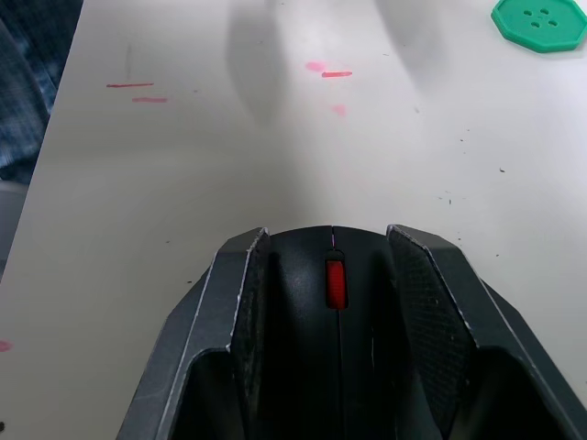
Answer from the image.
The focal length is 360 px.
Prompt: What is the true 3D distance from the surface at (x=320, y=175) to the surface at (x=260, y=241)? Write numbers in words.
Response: Fifty-eight millimetres.

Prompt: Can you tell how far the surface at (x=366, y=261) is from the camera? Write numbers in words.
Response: Ninety-nine millimetres.

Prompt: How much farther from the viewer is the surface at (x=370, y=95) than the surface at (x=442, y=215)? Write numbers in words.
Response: Twenty-eight millimetres.

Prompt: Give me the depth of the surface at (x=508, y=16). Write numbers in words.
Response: One hundred seventy-nine millimetres.

